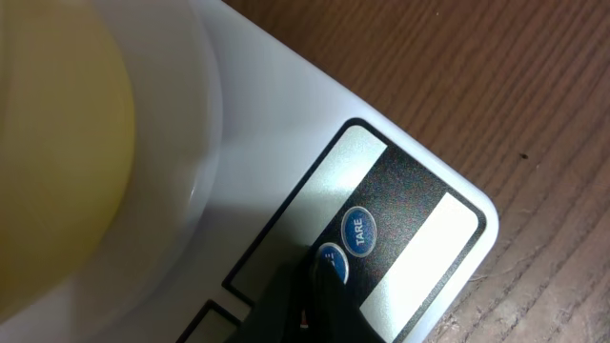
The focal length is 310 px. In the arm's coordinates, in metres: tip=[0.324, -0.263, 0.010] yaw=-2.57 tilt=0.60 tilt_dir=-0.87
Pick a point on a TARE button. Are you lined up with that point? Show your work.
TARE button: pixel (358, 228)
Spot straight below the gripper: (304, 280)
Error right in the picture ≈ 0.017 m
Error up in the picture ≈ 0.016 m
Picture right, in the arm's axes = (cos(yaw), sin(yaw)) = (cos(-2.57), sin(-2.57)) = (-0.841, -0.541)
Picture up, in the arm's axes = (-sin(yaw), cos(yaw)) = (0.541, -0.841)
Move = error right * picture right + error up * picture up = 0.017 * (-0.841, -0.541) + 0.016 * (0.541, -0.841) = (-0.006, -0.023) m
Goal = tip + move = (0.324, -0.263) + (-0.006, -0.023) = (0.318, -0.286) m
Length of the move = sqrt((-0.006)^2 + (-0.023)^2) = 0.024 m
Lined up (within 0.02 m)? 0.024 >= 0.02, so no
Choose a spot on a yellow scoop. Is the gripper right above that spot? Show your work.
Yellow scoop: pixel (67, 101)
Spot straight below the gripper: (304, 280)
Error right in the picture ≈ -0.063 m
Error up in the picture ≈ 0.050 m
Picture right, in the arm's axes = (cos(yaw), sin(yaw)) = (cos(-2.57), sin(-2.57)) = (-0.841, -0.541)
Picture up, in the arm's axes = (-sin(yaw), cos(yaw)) = (0.541, -0.841)
Move = error right * picture right + error up * picture up = -0.063 * (-0.841, -0.541) + 0.050 * (0.541, -0.841) = (0.080, -0.008) m
Goal = tip + move = (0.324, -0.263) + (0.080, -0.008) = (0.404, -0.271) m
Length of the move = sqrt(0.080^2 + (-0.008)^2) = 0.080 m
Lined up (within 0.02 m)? 0.080 >= 0.02, so no
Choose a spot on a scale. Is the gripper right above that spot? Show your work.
Scale: pixel (329, 185)
Spot straight below the gripper: (304, 280)
Error right in the picture ≈ 0.008 m
Error up in the picture ≈ 0.029 m
Picture right, in the arm's axes = (cos(yaw), sin(yaw)) = (cos(-2.57), sin(-2.57)) = (-0.841, -0.541)
Picture up, in the arm's axes = (-sin(yaw), cos(yaw)) = (0.541, -0.841)
Move = error right * picture right + error up * picture up = 0.008 * (-0.841, -0.541) + 0.029 * (0.541, -0.841) = (0.009, -0.029) m
Goal = tip + move = (0.324, -0.263) + (0.009, -0.029) = (0.333, -0.292) m
Length of the move = sqrt(0.009^2 + (-0.029)^2) = 0.030 m
Lined up (within 0.02 m)? 0.030 >= 0.02, so no
